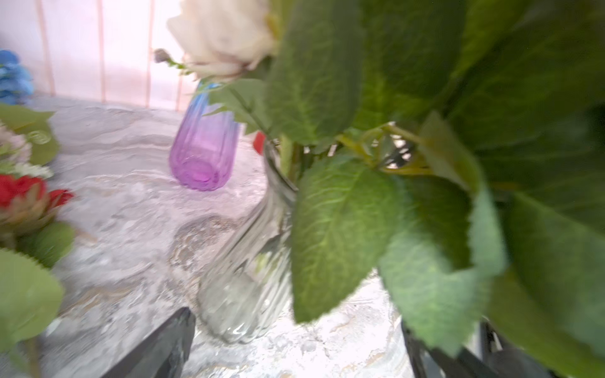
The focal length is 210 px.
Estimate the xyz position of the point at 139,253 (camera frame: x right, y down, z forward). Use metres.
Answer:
(-0.195, 0.067, 0.264)

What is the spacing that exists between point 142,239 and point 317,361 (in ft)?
0.90

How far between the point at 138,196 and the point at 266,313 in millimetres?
250

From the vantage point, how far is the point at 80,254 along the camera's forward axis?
23.4 centimetres

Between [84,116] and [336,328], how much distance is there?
534 millimetres

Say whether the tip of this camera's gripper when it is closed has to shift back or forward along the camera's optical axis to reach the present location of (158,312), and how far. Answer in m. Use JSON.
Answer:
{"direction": "forward", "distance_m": 0.139}

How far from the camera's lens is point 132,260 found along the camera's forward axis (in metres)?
0.25

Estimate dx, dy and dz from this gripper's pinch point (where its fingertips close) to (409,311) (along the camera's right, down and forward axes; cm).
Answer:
(3.0, -2.3, -3.9)

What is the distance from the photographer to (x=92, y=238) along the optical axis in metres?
0.25

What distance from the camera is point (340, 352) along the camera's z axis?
0.30 meters

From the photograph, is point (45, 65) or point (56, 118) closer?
point (56, 118)

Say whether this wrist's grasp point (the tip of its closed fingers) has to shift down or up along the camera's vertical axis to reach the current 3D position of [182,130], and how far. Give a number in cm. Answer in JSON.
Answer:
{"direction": "up", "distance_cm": 14.6}

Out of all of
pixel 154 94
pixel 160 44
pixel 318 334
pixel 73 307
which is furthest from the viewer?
pixel 154 94

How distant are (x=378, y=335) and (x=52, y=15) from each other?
2.338ft

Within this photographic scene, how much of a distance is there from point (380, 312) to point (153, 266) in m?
0.38

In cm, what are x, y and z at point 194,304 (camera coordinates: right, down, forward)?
(-12.2, 12.3, 25.5)

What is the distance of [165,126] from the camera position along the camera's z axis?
449 millimetres

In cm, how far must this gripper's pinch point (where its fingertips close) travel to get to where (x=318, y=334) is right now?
25.3

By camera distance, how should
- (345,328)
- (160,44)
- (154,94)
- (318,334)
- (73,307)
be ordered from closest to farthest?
1. (73,307)
2. (318,334)
3. (345,328)
4. (160,44)
5. (154,94)

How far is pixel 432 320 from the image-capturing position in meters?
0.05

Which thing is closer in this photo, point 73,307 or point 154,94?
point 73,307

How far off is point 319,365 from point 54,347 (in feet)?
0.89

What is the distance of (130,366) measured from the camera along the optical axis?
63 mm

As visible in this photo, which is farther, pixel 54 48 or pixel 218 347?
pixel 54 48

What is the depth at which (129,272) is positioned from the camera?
0.24 m

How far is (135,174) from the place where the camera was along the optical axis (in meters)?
0.34

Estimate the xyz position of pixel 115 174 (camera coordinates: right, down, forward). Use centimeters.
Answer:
(-27.3, -3.0, 32.0)
